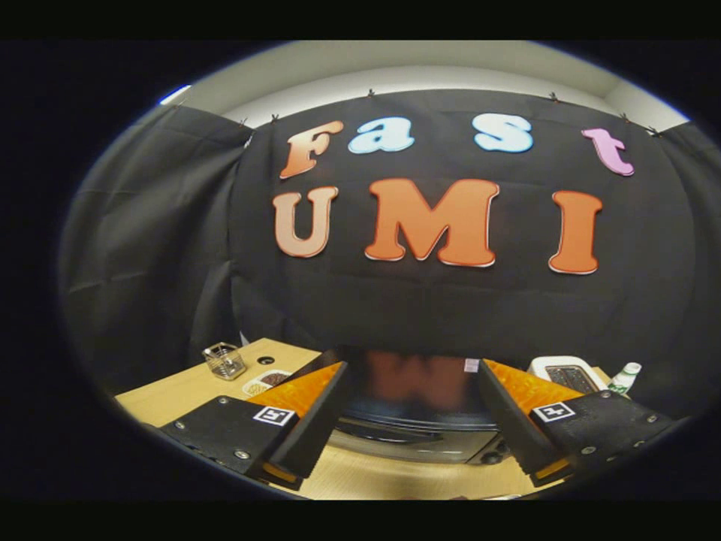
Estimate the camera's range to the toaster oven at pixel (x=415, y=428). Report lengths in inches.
About 9.4in from the camera.
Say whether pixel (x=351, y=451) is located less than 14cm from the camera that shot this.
No.
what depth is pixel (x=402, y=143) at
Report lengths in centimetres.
About 66.1cm from the camera.
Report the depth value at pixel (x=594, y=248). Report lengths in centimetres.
Approximately 44.8cm.
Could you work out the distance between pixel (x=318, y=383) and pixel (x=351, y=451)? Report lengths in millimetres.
I'd say 353mm.
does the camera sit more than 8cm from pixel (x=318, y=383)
Yes.
